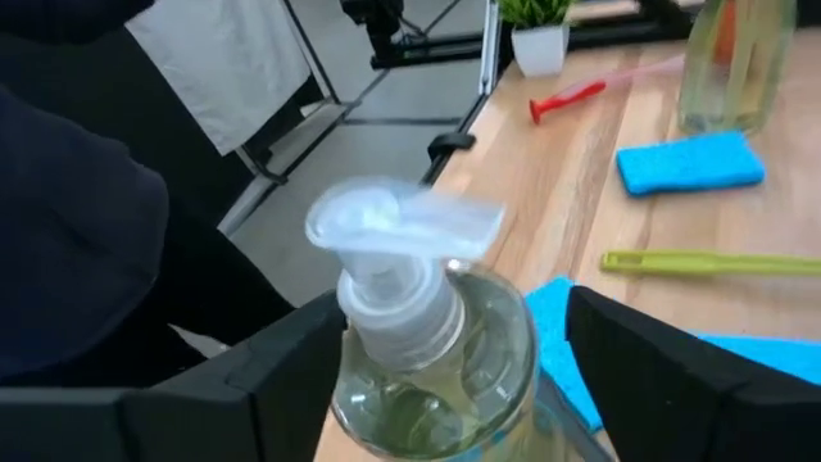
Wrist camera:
1. With y measured upward from the image's bottom edge, is the y of the light-blue sponge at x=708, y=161 less than the y of the bottle at x=745, y=27?
Options: no | yes
yes
2. Which sideways error, right or left from the camera's view, does the bottle at x=745, y=27 have when the gripper is the reference?
Options: left | right
right
3. Would telling the robot to swing its gripper leftward in the camera frame send it away from it or toward it, with respect to the light-blue sponge?
Options: toward it | away from it
away from it
